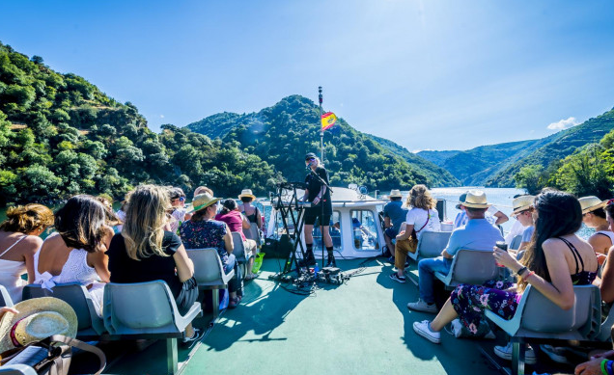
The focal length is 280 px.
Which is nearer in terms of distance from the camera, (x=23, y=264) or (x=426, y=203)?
(x=23, y=264)

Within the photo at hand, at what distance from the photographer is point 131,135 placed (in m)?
60.0

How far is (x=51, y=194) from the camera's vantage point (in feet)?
118

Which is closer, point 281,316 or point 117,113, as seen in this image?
point 281,316

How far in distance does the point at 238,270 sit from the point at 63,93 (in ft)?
264

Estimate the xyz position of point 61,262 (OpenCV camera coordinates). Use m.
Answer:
(-1.97, 0.60, 2.21)

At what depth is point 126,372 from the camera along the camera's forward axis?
7.35 feet

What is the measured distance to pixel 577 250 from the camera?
72.2 inches

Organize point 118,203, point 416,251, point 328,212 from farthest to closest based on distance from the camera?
point 118,203 > point 328,212 > point 416,251

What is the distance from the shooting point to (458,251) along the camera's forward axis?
2785 millimetres

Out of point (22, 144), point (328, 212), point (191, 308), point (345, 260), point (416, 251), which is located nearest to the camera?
point (191, 308)

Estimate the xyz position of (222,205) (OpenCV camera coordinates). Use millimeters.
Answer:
(-1383, 304, 4536)

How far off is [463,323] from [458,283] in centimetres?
50

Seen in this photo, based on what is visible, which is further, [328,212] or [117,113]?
[117,113]

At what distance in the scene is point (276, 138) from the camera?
251 feet

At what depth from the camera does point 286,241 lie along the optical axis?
5.87 m

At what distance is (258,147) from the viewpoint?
7639 cm

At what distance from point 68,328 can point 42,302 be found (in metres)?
0.21

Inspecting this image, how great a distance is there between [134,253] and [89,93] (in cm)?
8720

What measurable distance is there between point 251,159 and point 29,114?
1500 inches

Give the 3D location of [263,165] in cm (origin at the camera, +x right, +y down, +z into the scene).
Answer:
(-1017, -508, 6425)

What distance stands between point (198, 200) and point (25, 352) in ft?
7.08

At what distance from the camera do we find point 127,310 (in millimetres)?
1976
